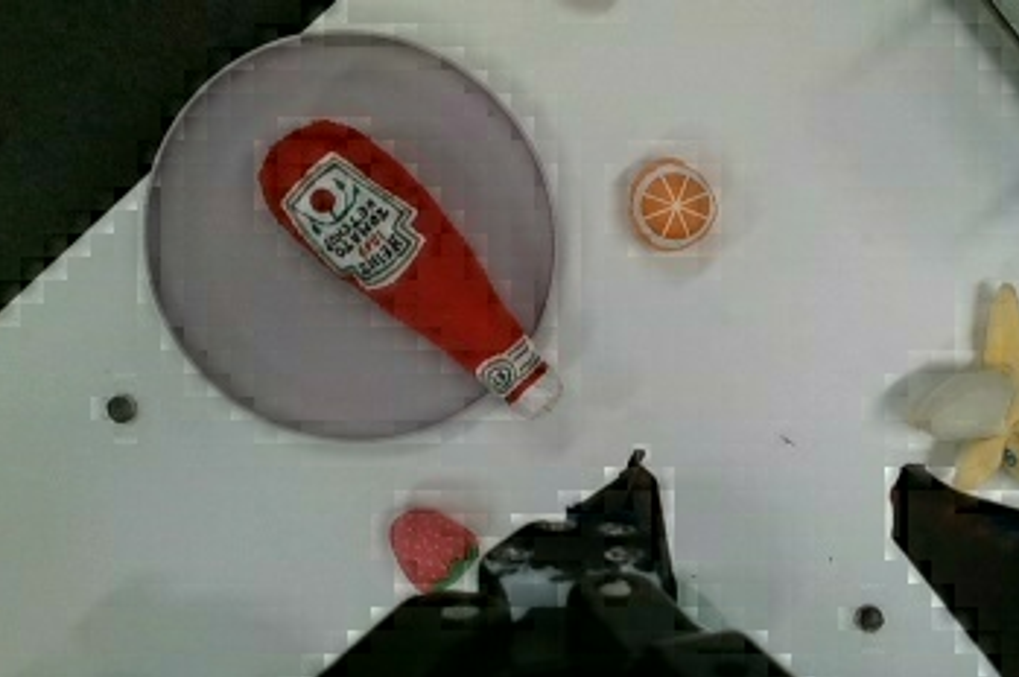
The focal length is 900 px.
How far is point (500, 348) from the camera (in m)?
0.51
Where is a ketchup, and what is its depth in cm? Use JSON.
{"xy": [404, 267], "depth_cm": 49.5}
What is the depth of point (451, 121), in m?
0.54
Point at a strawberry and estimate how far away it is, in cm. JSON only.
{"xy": [433, 550], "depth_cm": 54.3}
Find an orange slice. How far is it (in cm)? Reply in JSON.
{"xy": [673, 205], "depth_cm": 54.4}
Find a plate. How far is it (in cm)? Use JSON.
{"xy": [237, 351], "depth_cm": 54.0}
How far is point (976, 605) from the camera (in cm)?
14.7
